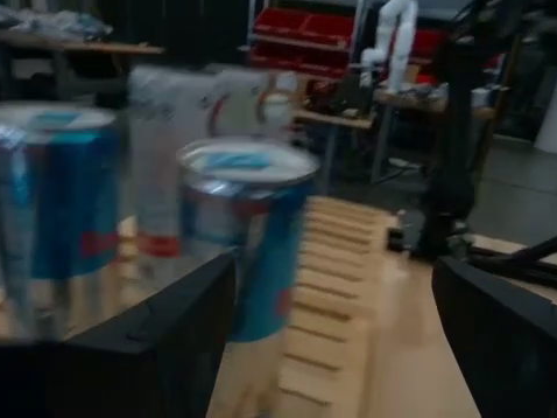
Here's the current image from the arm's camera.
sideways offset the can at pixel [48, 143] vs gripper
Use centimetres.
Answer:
left by 11.5 cm
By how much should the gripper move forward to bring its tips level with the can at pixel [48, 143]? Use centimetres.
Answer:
5.3 cm
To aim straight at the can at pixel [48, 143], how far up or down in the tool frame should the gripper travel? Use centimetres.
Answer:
up by 3.0 cm
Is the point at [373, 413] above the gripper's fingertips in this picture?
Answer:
no
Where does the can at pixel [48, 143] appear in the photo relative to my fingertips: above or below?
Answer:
above
